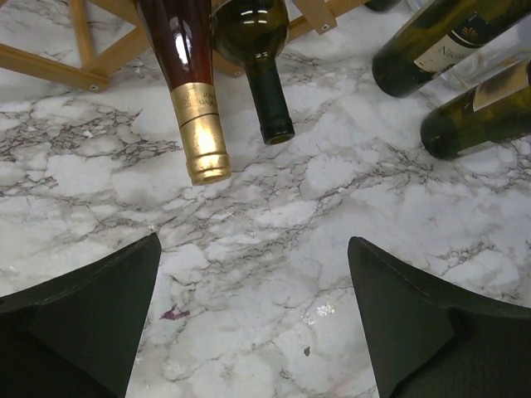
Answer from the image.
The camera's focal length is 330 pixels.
**In the OpenGL convention, where the camera looks down the negative z axis, which object has a z value nearer to zero, the wine bottle located at <177, 25> or the dark bottle located at <487, 116>?**
the wine bottle

**If the wrist camera were remounted upside down, on which side of the gold foil cap located at <194, 99> would the gripper show up in its photos, right or left?**
left

**Nudge the dark bottle located at <487, 116> a little rightward in the picture: are the wine bottle located at <177, 25> and the dark bottle located at <487, 116> then closer together or further apart?**
further apart

**If a sheet slid horizontally across the camera's lens and covered the wine bottle located at <177, 25> before the dark bottle located at <487, 116>, which side did it come in from, right or left?**
left

**To make the wine bottle located at <177, 25> as far from the camera as the dark bottle located at <487, 116>, which way would the wine bottle located at <177, 25> need to move, toward the camera or away from the camera?**
away from the camera

